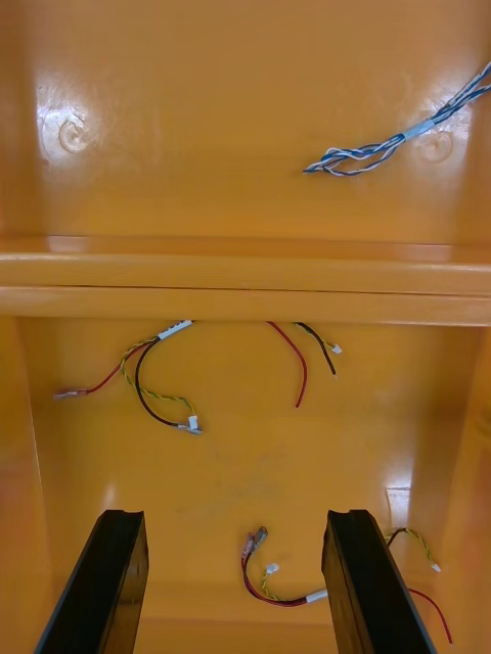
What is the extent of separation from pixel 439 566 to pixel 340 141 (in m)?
0.314

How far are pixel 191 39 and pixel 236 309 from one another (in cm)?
15.2

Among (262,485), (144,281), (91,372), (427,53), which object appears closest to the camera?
(144,281)

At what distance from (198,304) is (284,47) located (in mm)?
150

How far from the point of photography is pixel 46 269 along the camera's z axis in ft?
0.615

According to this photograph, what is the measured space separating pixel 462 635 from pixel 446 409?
0.536 feet

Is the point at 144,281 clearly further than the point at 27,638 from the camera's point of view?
No

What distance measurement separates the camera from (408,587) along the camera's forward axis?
0.312 m

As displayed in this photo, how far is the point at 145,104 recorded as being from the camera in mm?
225

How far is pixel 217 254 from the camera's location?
0.190 m

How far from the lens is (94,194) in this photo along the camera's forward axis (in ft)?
0.783

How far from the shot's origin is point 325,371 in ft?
0.874

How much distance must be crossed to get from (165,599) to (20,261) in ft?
0.939

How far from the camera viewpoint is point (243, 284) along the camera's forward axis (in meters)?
0.189

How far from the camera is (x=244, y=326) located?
0.259 m

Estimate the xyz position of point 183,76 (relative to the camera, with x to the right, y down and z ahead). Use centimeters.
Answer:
(-2.9, -13.9, 22.1)

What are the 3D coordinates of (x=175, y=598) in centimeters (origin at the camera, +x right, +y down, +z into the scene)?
(-4.9, 21.8, 31.9)

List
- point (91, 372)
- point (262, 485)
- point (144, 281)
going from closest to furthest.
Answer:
point (144, 281)
point (91, 372)
point (262, 485)

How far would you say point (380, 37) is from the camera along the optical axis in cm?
21.5

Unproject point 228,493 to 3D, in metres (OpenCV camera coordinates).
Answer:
(-0.006, 0.121, 0.291)

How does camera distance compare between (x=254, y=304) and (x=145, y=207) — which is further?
(x=145, y=207)

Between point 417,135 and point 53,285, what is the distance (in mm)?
212

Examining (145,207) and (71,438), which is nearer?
(145,207)
